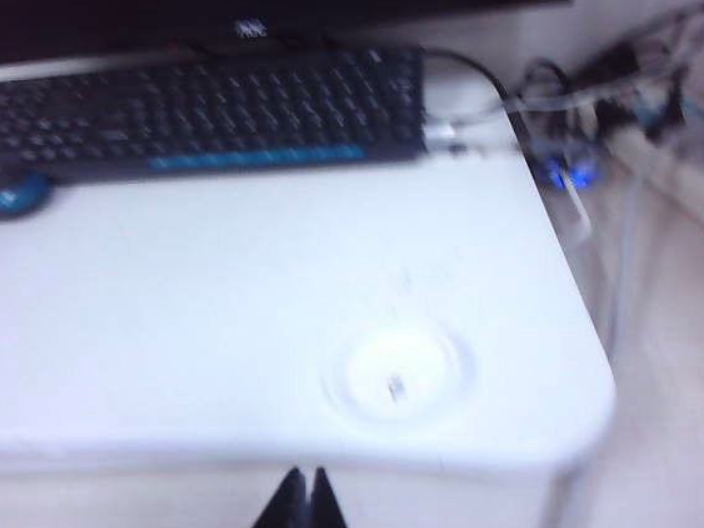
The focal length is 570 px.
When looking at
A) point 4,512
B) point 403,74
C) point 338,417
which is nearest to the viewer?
point 338,417

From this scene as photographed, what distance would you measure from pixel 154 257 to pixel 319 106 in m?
0.19

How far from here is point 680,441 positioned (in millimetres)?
309

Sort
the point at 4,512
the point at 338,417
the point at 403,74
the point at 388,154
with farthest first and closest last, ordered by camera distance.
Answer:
the point at 403,74 → the point at 388,154 → the point at 4,512 → the point at 338,417

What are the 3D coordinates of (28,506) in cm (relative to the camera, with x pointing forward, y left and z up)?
(32.8, 18.3, -13.6)

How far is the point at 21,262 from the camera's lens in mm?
421

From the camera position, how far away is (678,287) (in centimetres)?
39.8

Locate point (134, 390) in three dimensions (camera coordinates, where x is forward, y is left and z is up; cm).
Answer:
(31.1, 11.7, -6.8)

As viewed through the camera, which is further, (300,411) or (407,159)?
(407,159)

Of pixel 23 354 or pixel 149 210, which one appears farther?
pixel 149 210

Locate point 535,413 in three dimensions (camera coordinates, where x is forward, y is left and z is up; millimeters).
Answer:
(267, -86, -70)

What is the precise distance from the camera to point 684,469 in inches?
11.68

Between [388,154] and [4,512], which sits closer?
[4,512]

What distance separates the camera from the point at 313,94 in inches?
19.78

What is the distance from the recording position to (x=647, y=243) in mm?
437

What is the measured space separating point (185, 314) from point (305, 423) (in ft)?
0.39

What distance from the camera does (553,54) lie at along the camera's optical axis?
1.987ft

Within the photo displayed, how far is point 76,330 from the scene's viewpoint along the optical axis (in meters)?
0.35

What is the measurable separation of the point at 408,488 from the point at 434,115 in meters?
0.34

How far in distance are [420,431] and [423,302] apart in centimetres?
8.8

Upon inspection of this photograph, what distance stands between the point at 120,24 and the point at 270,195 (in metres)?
0.22

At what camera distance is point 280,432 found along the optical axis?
0.28 meters

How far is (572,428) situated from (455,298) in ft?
0.33
